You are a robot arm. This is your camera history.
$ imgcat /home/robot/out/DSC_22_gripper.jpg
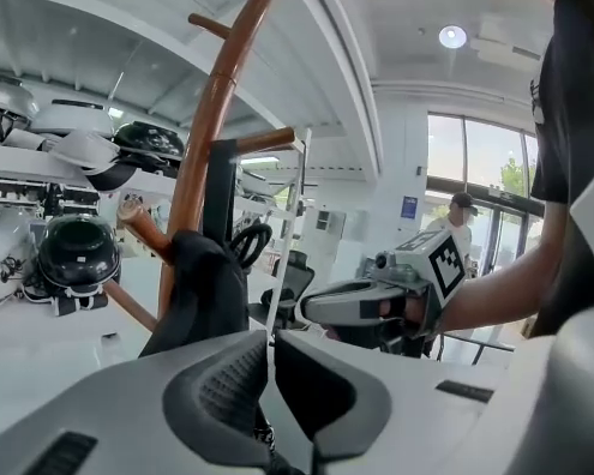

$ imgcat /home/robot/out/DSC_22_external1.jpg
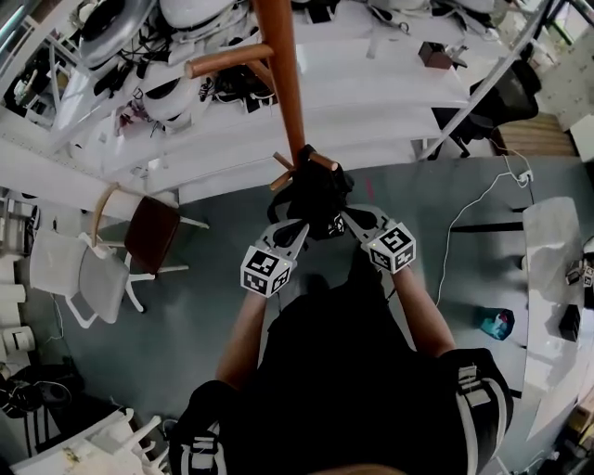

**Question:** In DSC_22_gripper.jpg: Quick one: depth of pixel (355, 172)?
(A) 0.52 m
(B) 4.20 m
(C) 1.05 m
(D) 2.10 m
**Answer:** (B) 4.20 m

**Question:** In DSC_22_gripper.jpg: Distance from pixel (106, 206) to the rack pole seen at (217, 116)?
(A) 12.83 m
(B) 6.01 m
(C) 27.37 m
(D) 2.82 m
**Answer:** (B) 6.01 m

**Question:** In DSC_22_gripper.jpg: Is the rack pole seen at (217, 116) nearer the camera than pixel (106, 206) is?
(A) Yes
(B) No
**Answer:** (A) Yes

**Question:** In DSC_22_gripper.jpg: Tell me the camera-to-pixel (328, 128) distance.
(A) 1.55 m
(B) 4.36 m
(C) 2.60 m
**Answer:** (C) 2.60 m

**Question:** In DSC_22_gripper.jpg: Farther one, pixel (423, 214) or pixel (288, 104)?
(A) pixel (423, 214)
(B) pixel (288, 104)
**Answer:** (A) pixel (423, 214)

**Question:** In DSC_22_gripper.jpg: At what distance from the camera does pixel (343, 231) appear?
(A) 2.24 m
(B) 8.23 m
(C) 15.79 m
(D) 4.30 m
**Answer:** (D) 4.30 m

